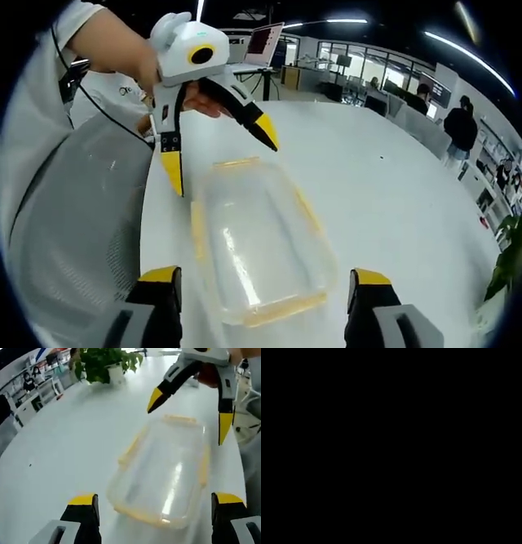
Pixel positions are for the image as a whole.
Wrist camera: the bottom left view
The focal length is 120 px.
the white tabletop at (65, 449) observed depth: 33.9 cm
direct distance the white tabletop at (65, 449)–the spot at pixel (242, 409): 220.3 cm
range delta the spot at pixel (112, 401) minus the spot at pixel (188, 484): 29.8 cm
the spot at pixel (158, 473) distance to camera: 22.3 cm
